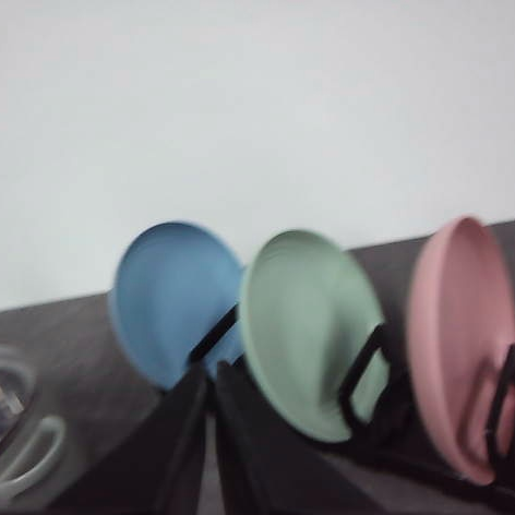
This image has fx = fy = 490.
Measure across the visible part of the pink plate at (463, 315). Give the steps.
Physical size ≈ 18.3 cm
Edges: (462, 218), (462, 474)
Size in pixels = 474 - 218 = 256 px
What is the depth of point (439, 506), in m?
0.387
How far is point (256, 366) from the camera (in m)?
0.412
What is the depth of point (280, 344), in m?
0.460
